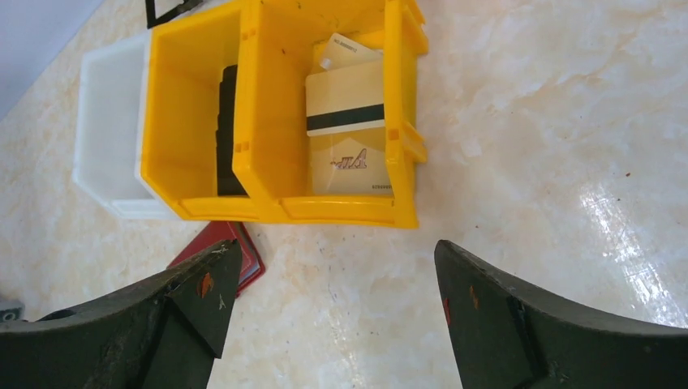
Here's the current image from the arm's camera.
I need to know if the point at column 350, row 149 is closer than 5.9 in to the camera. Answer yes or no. no
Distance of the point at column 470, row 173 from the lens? Close to 26.1 cm.
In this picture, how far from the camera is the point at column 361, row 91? The point at column 361, row 91 sits about 28.6 cm away.
